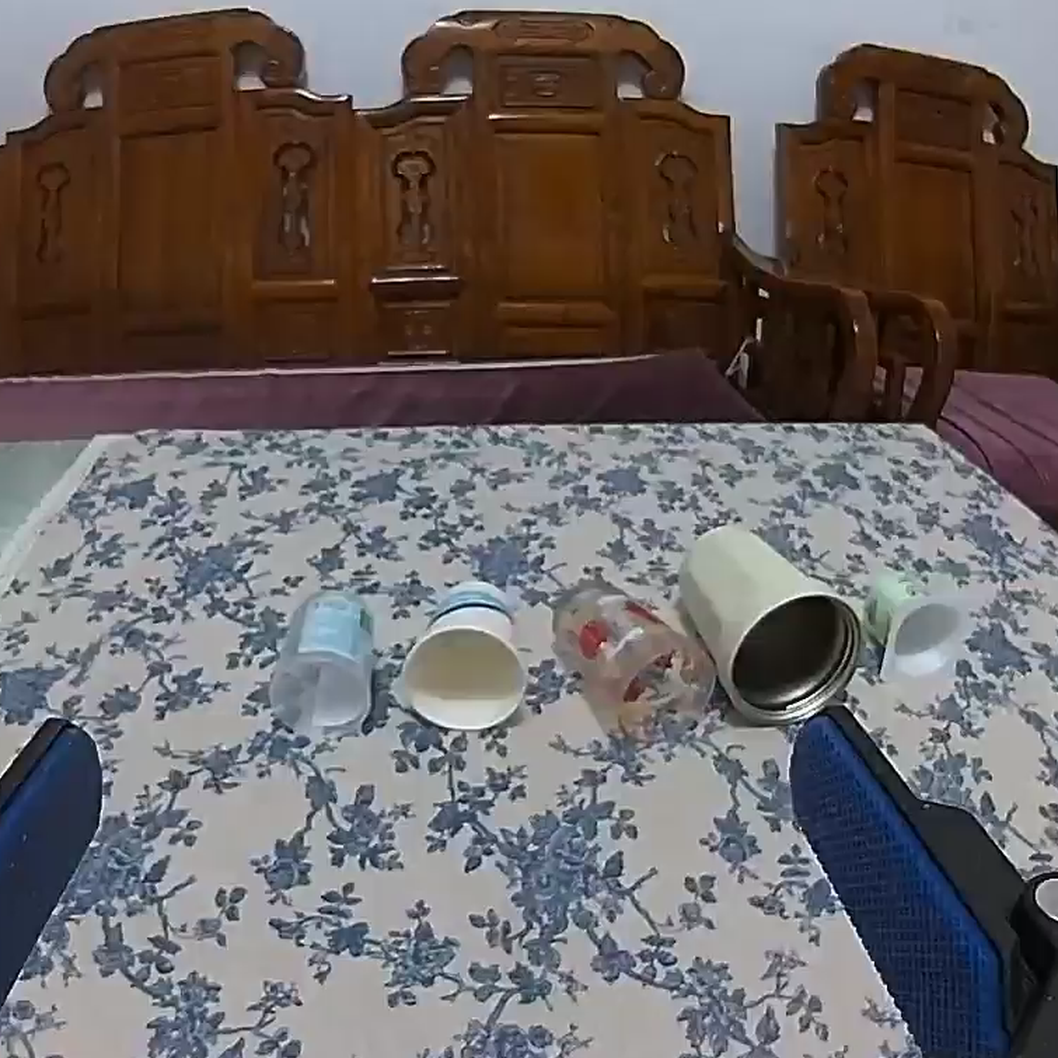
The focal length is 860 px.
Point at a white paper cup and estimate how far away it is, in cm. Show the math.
Pixel: (468, 673)
Edge pixels: (425, 631), (524, 695)
Apparent size = sqrt((524 - 425)^2 + (695 - 631)^2) = 118 px
Physical size ≈ 7.0 cm
Distance = focal length * physical size / apparent size = 860 * 7.0 / 118 = 51.0 cm
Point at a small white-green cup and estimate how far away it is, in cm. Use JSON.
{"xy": [917, 628], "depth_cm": 51.3}
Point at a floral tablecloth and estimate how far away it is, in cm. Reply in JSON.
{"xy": [451, 901], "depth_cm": 38.2}
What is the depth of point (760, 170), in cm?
153.7
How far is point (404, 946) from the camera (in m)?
0.355
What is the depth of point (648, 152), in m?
1.488
